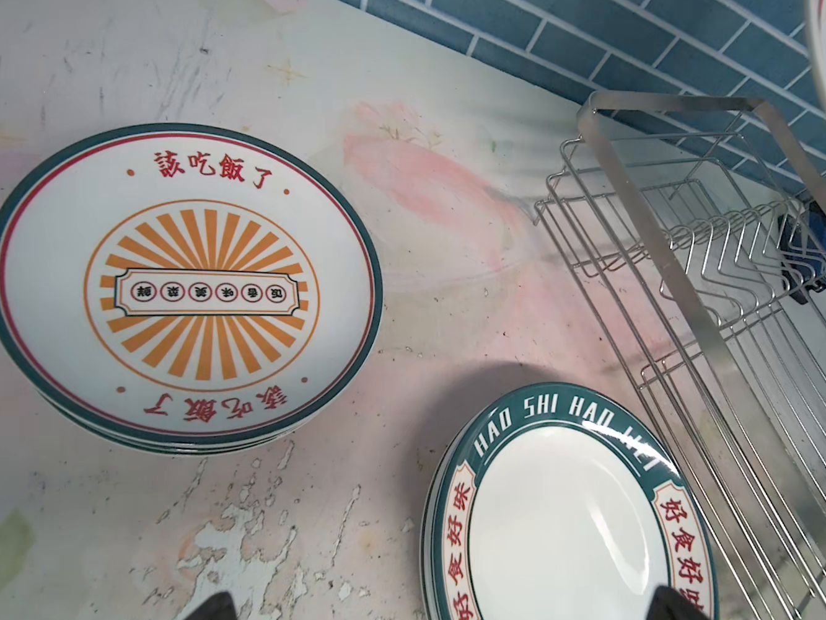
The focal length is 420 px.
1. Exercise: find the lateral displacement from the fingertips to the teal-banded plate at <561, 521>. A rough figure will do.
It comes to 9 centimetres to the right.
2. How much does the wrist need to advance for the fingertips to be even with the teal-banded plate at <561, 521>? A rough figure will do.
About 15 centimetres.
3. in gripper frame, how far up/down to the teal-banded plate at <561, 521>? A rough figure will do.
It's 14 centimetres down.
